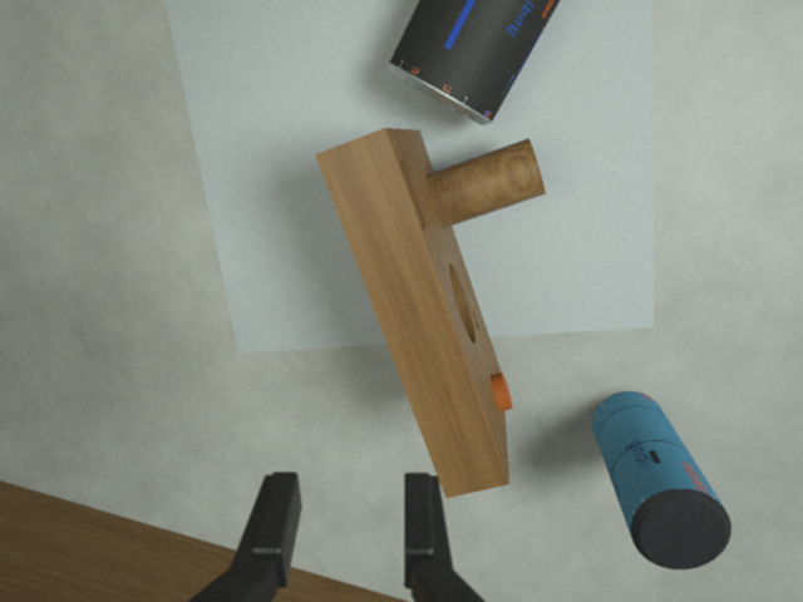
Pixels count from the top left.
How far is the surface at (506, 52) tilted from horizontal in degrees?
43 degrees

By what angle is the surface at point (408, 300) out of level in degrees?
0 degrees

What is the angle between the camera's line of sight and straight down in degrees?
18 degrees

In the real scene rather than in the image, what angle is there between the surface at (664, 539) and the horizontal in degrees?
0 degrees

